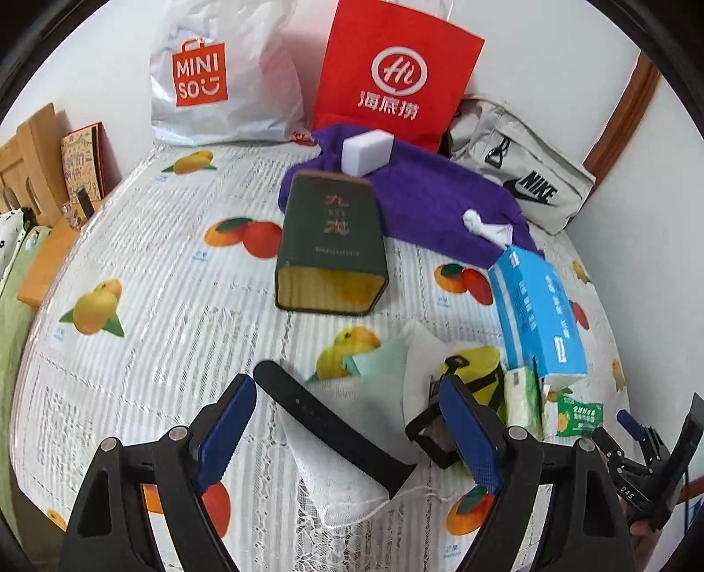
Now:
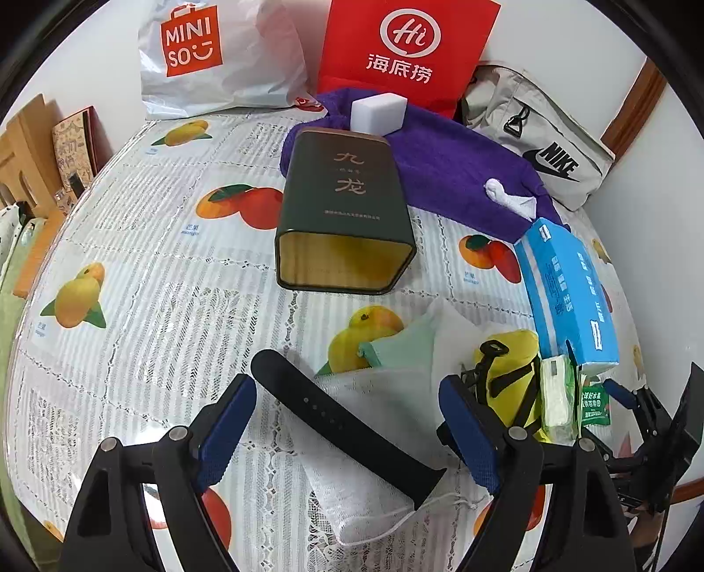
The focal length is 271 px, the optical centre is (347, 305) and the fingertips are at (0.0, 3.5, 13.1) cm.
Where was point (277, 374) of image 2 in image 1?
[274, 380]
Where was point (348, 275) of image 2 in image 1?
[334, 301]
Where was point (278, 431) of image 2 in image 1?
[274, 427]
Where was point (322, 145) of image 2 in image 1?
[314, 188]
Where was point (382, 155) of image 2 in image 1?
[365, 197]
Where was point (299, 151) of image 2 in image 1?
[294, 193]
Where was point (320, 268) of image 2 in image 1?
[311, 294]
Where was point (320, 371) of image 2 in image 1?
[309, 378]
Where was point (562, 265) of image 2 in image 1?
[529, 288]
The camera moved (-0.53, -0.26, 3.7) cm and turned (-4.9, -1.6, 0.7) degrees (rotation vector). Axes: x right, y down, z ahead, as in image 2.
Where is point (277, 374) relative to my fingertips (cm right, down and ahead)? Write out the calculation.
Match in image 1: (274, 380)
Lens distortion: small
Corrected for the turn = (274, 380) rotated by (4.9, 1.6, -0.7) degrees = (284, 356)
Disparity in y = 356 - 374 = -18 px
Pixels from centre = 356 - 305 = 51 px
Depth = (focal length × move down - pixels from centre × move ahead) / disparity = (271 × (-0.26) - 51 × 3.7) / (-18) = (-70.46 - 188.7) / (-18) = -259.16 / (-18) = 14.4 cm
Right of the camera ≈ -3.9 cm
Down from the camera ≈ 3.8 cm
Offset = (right, down, depth) - fingertips = (-3.9, 3.8, 14.4) - (0.0, 3.5, 13.1) = (-3.9, 0.3, 1.3) cm
Would the fingertips close on that exact spot? maybe
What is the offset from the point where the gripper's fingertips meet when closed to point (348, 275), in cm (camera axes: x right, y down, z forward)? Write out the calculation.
Match in image 1: (334, 301)
Lens distortion: small
Corrected for the turn = (334, 301) rotated by (4.9, 1.6, -0.7) degrees = (341, 278)
Disparity in x = 341 - 348 = -7 px, too small to triangulate
Depth by eye ≈ 17.4 cm
Right of the camera = (x - centre x) × depth / focal length = (348 - 347) × 17.4 / 271 = 0.1 cm
Down from the camera = (y - centre y) × depth / focal length = (275 - 305) × 17.4 / 271 = -1.9 cm
Offset = (right, down, depth) - fingertips = (0.1, -1.9, 17.4) - (0.0, 3.5, 13.1) = (0.1, -5.4, 4.3) cm
Would the fingertips close on that exact spot? no
